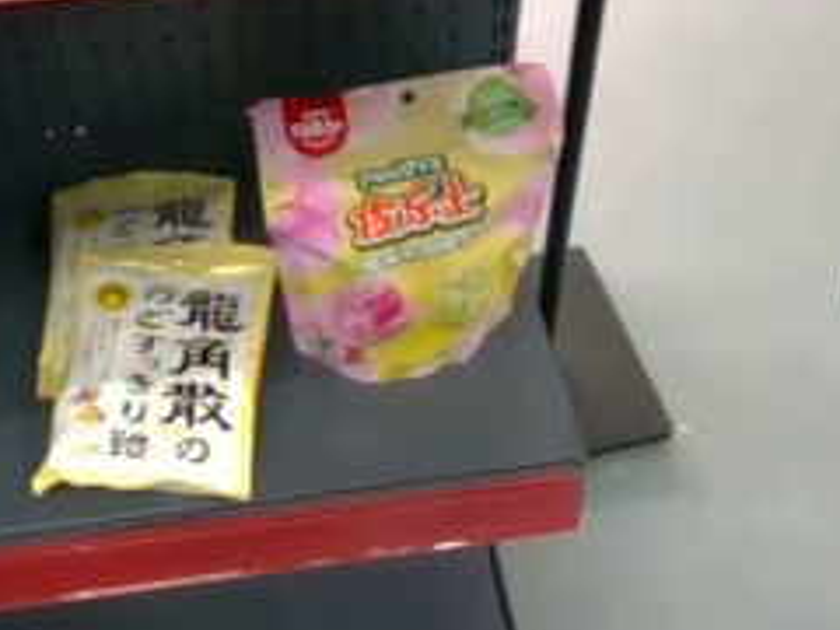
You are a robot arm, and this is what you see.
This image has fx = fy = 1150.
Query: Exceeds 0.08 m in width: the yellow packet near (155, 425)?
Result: yes
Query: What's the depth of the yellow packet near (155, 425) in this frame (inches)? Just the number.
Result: 27.8
